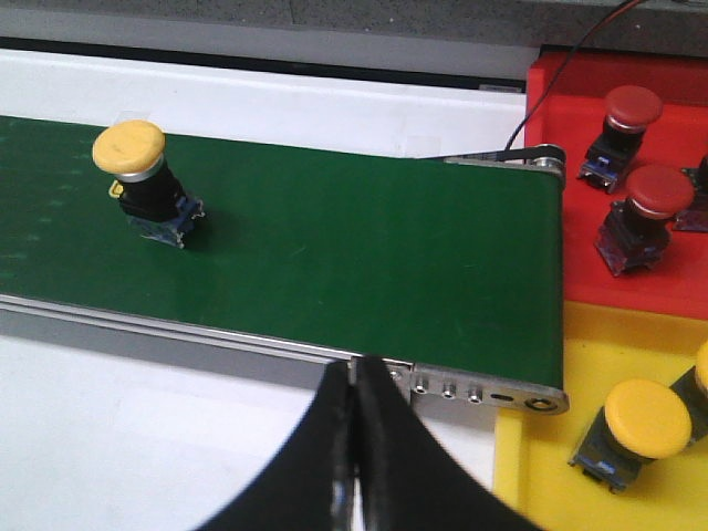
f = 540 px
Suppose the robot wants the yellow tray at column 615, row 345 to leave its view as fast as possible. Should it rotate the camera left or right?
Answer:
left
With the gripper at the image centre, which of its sides is more likely to bump the red button at column 633, row 105, right or left?
Answer:
right
For a grab at the centre of this view, which way would the grab be too far relative to the red button at column 633, row 105, right or left?
Answer:
left
